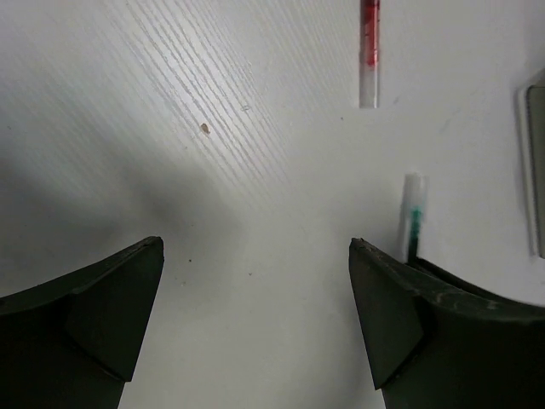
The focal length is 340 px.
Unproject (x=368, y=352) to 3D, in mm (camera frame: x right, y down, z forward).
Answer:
(37, 52, 120)

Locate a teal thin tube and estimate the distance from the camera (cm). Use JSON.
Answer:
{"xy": [415, 220], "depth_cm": 30.7}

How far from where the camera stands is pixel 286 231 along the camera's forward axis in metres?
0.250

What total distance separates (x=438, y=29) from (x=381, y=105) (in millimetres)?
74

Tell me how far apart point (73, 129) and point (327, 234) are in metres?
0.187

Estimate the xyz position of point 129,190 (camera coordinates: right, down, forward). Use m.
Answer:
(-0.079, -0.010, 0.193)

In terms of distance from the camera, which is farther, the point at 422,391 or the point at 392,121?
the point at 392,121

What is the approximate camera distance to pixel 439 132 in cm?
28.8

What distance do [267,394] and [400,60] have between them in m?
0.294

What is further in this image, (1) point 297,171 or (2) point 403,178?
(2) point 403,178

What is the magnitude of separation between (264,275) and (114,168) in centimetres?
13.0

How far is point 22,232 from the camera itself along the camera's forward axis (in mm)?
176

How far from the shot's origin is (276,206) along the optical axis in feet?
0.785

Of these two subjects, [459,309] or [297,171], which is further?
[297,171]

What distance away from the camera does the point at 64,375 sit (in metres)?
0.080

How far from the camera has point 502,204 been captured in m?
0.363

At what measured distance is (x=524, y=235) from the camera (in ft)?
1.322

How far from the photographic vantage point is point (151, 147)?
0.628 feet
